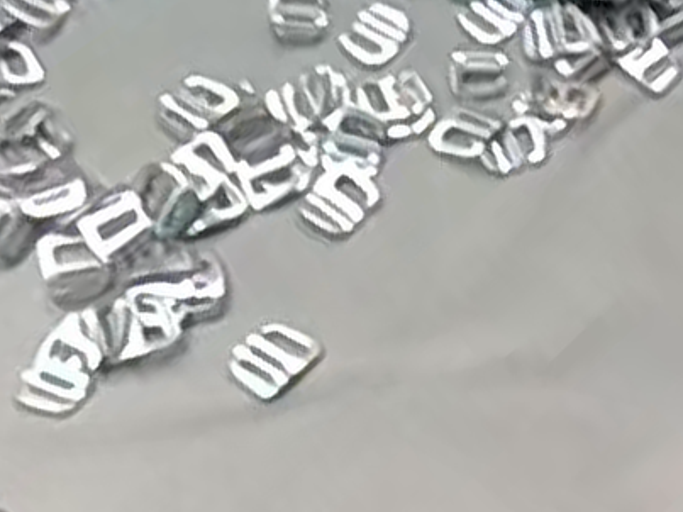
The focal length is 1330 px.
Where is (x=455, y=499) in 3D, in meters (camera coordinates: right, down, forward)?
(0.043, 0.092, 0.502)

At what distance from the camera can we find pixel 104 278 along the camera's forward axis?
0.560 meters

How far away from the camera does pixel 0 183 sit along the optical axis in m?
0.584

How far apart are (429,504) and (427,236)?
0.121 metres

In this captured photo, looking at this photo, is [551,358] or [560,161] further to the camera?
[560,161]

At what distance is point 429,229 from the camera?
1.871 ft

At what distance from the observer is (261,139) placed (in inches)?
23.51

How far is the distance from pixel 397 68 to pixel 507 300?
0.131 metres

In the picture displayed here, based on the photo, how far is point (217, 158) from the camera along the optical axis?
591mm

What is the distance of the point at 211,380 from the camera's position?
534mm

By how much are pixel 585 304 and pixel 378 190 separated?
0.339 ft

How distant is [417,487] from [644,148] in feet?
0.632

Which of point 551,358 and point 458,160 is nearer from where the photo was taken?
point 551,358

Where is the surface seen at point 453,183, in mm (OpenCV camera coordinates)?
(49, -31, 581)

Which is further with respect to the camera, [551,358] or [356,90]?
[356,90]

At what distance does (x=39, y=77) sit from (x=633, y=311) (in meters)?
0.288

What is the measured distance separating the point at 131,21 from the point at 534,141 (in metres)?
0.201

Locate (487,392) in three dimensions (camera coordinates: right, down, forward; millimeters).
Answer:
(58, 54, 528)

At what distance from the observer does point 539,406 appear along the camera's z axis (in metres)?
0.523

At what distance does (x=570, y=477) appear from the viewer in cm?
50.7

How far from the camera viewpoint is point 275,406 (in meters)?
0.528
